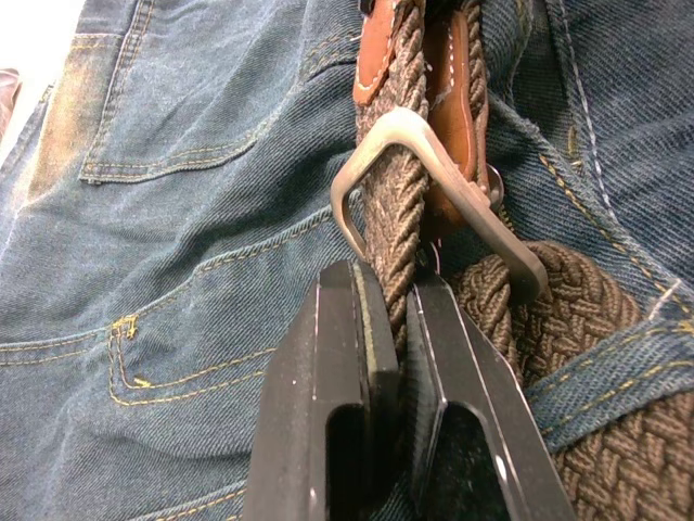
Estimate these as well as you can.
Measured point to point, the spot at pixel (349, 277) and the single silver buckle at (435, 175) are 2.3 cm apart.
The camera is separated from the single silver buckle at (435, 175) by 7.4 cm.
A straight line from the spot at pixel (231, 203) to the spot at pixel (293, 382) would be 10.1 cm long.
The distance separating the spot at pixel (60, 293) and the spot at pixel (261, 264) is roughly 13.7 cm.
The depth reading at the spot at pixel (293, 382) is 6.0 cm.
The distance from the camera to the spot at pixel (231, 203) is 14.9 cm.
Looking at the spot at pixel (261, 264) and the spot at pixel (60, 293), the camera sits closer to the spot at pixel (261, 264).
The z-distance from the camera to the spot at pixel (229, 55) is 22.9 cm.
